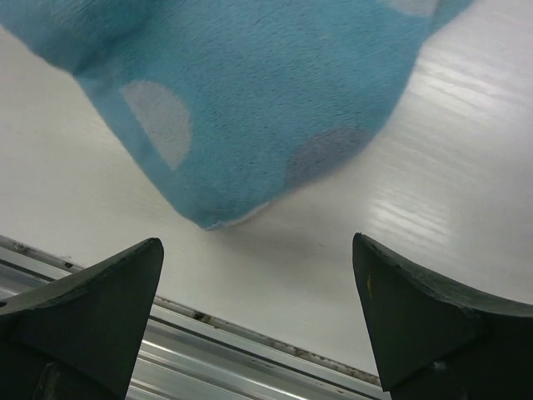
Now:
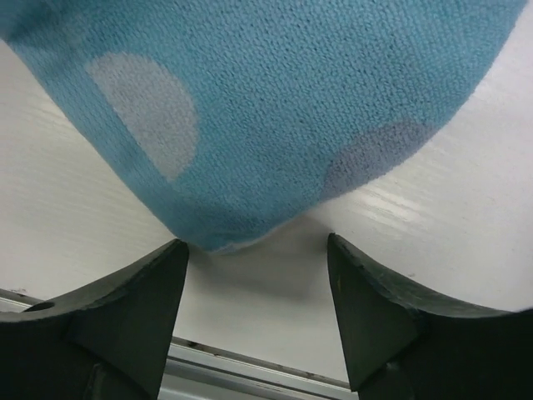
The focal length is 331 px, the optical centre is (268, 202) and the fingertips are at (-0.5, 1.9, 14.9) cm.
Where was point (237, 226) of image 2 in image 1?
[222, 206]
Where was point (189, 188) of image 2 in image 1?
[186, 175]
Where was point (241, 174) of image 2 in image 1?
[223, 165]
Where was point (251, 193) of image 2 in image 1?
[231, 180]
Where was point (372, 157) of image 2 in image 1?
[321, 154]
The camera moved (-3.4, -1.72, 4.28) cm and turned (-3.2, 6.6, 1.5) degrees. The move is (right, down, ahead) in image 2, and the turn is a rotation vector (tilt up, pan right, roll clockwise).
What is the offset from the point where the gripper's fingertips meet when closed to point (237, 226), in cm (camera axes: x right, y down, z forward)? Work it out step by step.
In image 1: (222, 206)
Lens distortion: small
With the camera's turn undone = (222, 206) rotated by (3.2, -6.6, -1.5) degrees = (182, 189)
Shift in x = 182 - 237 = -55 px
Pixels from centre = 182 - 268 = -86 px
Depth = (focal length * move right - pixels from centre * move ahead) / shift = (331 * (-3.4) - (-86) * 4.28) / (-55) = (-1125.4 - (-368.08)) / (-55) = -757.32 / (-55) = 13.8 cm
Right of the camera = (x - centre x) * depth / focal length = (237 - 268) * 13.8 / 331 = -1.3 cm
Down from the camera = (y - centre y) * depth / focal length = (226 - 202) * 13.8 / 331 = 1.0 cm
Offset = (right, down, depth) - fingertips = (-1.3, 1.0, 13.8) - (-0.5, 1.9, 14.9) = (-0.8, -0.9, -1.1) cm
Would closing now pinch that exact spot? maybe
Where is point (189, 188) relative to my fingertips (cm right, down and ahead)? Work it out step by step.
In image 1: (186, 175)
Lens distortion: small
With the camera's turn undone = (186, 175) rotated by (3.2, -6.6, -1.5) degrees = (143, 158)
Shift in x = 143 - 189 = -46 px
Pixels from centre = 143 - 268 = -125 px
Depth = (focal length * move right - pixels from centre * move ahead) / shift = (331 * (-3.4) - (-125) * 4.28) / (-46) = (-1125.4 - (-535)) / (-46) = -590.4 / (-46) = 12.8 cm
Right of the camera = (x - centre x) * depth / focal length = (189 - 268) * 12.8 / 331 = -3.1 cm
Down from the camera = (y - centre y) * depth / focal length = (188 - 202) * 12.8 / 331 = -0.5 cm
Offset = (right, down, depth) - fingertips = (-3.1, -0.5, 12.8) - (-0.5, 1.9, 14.9) = (-2.6, -2.4, -2.1) cm
Would closing now pinch that exact spot? no
